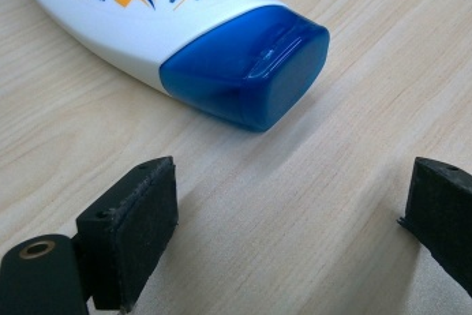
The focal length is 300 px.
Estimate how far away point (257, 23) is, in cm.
10.0
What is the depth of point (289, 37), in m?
0.10
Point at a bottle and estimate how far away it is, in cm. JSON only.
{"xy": [218, 47], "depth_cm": 9.9}
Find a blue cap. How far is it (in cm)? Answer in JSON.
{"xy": [243, 72], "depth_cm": 9.7}
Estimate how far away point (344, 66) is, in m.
0.14
